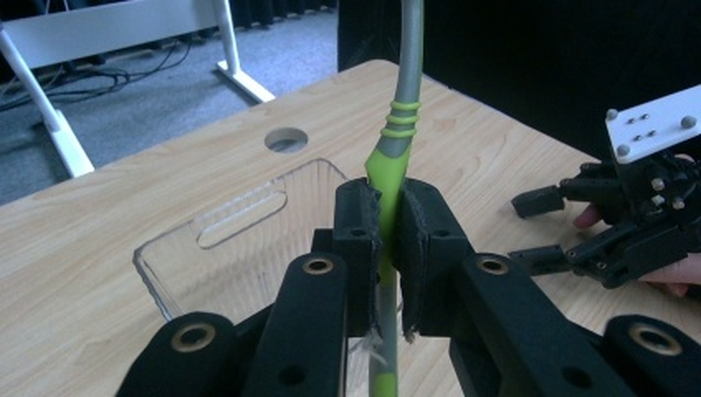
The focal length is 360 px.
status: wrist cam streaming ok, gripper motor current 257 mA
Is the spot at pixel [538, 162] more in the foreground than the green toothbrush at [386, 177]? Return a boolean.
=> false
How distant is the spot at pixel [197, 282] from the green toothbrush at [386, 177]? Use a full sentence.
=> The segment joining the green toothbrush at [386, 177] and the spot at pixel [197, 282] has a length of 14.3 cm.
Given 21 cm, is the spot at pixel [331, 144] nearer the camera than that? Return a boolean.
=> false
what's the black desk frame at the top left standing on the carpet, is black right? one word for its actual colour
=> White
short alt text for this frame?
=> Gripper holding a green and grey stick
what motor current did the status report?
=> The gripper motor current was reported as 257 mA.
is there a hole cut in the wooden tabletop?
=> Yes, there's a round hole near the far edge of the tabletop.
